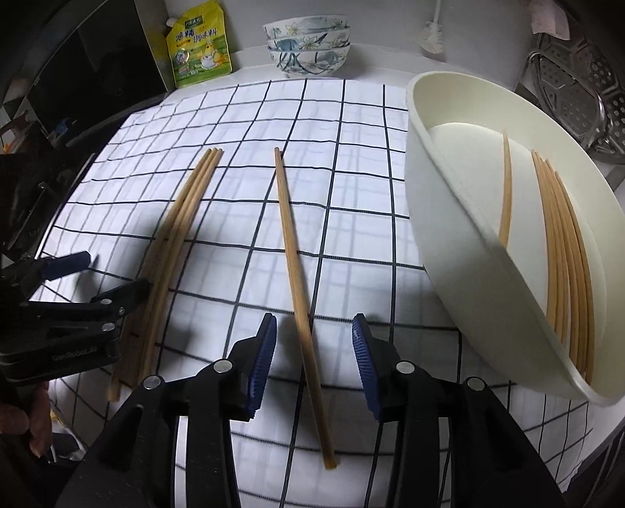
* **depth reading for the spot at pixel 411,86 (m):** 0.108
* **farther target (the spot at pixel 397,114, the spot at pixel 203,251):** spot at pixel 397,114
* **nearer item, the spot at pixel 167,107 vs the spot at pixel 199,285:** spot at pixel 199,285
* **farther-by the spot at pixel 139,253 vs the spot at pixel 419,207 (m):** 0.046
